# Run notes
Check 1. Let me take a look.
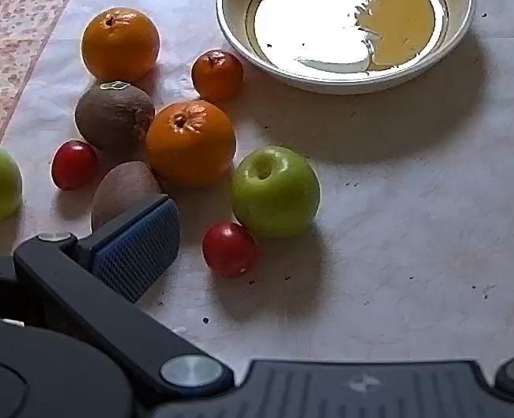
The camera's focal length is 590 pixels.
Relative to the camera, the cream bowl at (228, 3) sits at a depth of 44 centimetres.
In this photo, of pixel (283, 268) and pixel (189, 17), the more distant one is pixel (189, 17).
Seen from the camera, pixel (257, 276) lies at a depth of 36 centimetres.
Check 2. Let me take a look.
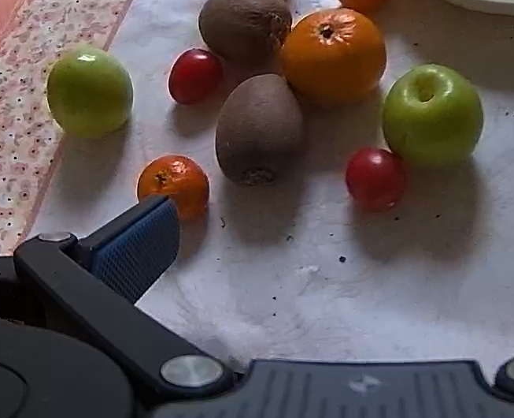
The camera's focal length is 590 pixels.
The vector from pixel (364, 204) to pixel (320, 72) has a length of 8 centimetres.
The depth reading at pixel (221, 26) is 34 centimetres.
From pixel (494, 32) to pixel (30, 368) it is 35 centimetres.
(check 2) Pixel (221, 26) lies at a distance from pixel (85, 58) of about 9 centimetres.
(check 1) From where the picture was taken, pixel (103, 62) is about 42 centimetres away.
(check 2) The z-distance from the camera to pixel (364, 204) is 30 centimetres.
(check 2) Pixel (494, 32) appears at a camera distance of 34 centimetres.
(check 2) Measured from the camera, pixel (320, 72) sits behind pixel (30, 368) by 25 centimetres.
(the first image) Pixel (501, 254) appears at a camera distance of 33 centimetres.
